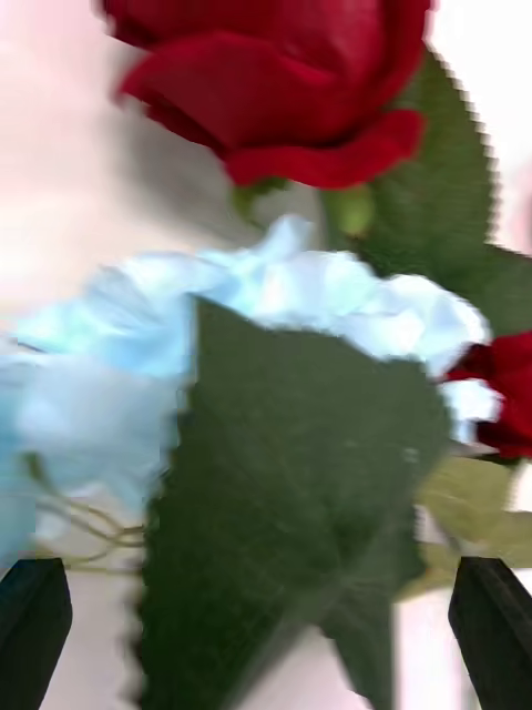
Input: Tell me the distance from the viewpoint to the point at (172, 179). (in centimetres) Round it.
Output: 15 centimetres
Input: Depth estimate for the point at (433, 176), please. (in centimetres) Round it.
Output: 13 centimetres
Input: Range to the point at (23, 305)? (in centimetres) Round it.
Output: 13 centimetres
Input: how much farther is the point at (469, 367) compared to the point at (290, 162)
(in centimetres) Round it.
Output: 9 centimetres
Input: Report the depth value at the point at (101, 42). (in centimetres) Round it.
Output: 13 centimetres
Input: The point at (256, 209) — depth? (in centimetres) Round it.
Output: 16 centimetres
